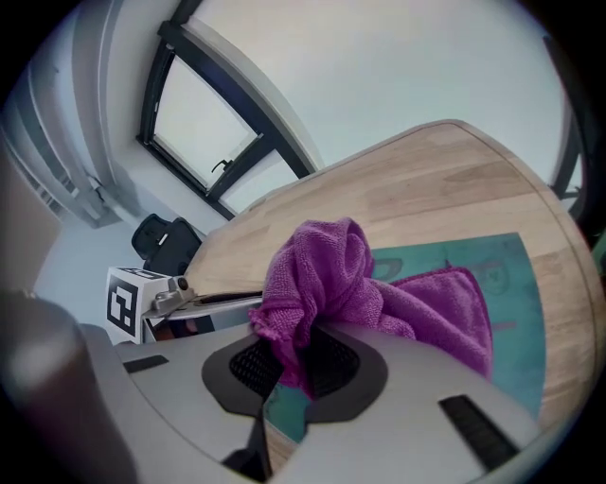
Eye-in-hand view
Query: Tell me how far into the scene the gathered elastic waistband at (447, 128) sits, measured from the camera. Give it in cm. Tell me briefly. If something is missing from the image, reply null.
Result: null
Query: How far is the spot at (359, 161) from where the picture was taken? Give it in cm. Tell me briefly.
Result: Around 28.5 centimeters.
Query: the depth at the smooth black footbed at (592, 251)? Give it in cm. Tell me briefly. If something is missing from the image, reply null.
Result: null
